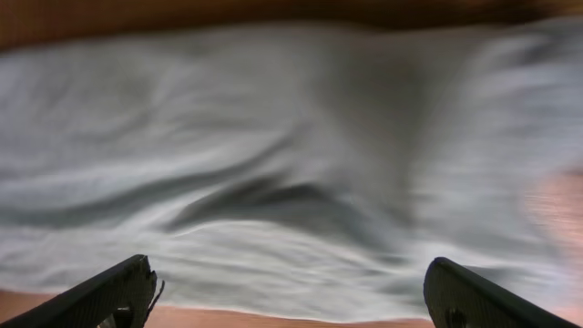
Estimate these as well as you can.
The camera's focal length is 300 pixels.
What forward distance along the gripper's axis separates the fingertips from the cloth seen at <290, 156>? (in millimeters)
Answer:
62 millimeters
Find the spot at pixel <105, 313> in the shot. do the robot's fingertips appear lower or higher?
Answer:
higher
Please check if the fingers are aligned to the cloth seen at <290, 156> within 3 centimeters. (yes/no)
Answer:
yes
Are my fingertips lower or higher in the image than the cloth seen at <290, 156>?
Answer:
lower
